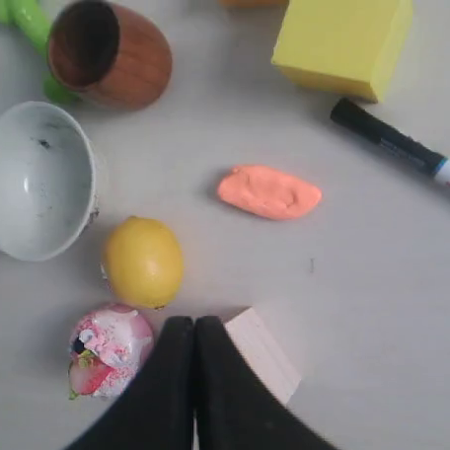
Question: Are the gripper fingertips closer than 9.7 centimeters to the yellow cube at (339, 46)?
Answer: no

